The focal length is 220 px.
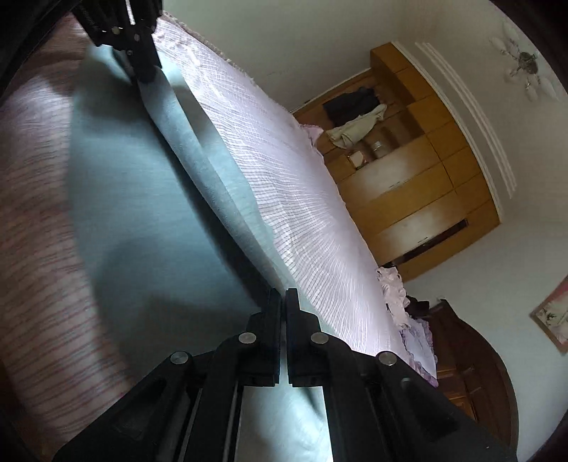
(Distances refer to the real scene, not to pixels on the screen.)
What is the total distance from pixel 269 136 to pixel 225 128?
22.3cm

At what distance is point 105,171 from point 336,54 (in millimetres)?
3145

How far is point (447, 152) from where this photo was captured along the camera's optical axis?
212.8cm

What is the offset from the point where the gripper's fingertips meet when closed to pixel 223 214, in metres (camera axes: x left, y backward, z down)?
(0.050, -0.037, -0.055)

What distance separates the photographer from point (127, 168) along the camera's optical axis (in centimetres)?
11.7

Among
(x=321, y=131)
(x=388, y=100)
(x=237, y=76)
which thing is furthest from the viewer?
(x=388, y=100)

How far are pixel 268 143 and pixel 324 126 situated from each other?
9.859 feet

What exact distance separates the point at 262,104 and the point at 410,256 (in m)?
2.617

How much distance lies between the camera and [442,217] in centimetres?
229.7

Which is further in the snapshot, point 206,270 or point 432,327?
point 432,327

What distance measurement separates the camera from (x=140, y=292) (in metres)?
0.098

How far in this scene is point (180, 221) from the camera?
0.145 m

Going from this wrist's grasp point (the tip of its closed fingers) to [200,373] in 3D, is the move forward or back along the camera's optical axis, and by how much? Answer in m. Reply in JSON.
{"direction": "back", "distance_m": 0.068}

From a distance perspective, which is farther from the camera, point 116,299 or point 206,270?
point 206,270

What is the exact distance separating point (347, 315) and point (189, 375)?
363 millimetres

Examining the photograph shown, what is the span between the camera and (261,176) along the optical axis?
0.324 m

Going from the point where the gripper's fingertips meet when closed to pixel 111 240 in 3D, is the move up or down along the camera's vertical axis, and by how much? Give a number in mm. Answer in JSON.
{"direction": "up", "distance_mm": 35}

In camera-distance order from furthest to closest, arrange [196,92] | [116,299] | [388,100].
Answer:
[388,100] > [196,92] > [116,299]

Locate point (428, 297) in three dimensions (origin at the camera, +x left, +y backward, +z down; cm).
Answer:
(-155.2, -193.6, 64.6)

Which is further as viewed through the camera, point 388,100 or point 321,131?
point 388,100

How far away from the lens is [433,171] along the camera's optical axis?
2249mm

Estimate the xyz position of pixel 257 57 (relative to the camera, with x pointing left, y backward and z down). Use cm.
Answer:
(28.1, -163.0, -182.9)

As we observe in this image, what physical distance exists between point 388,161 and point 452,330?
2095 mm

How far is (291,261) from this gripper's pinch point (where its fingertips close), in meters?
0.145

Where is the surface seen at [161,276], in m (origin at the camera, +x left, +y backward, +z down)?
(0.074, -0.114, 0.023)

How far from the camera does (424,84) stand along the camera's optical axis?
2005 mm

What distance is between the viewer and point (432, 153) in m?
2.208
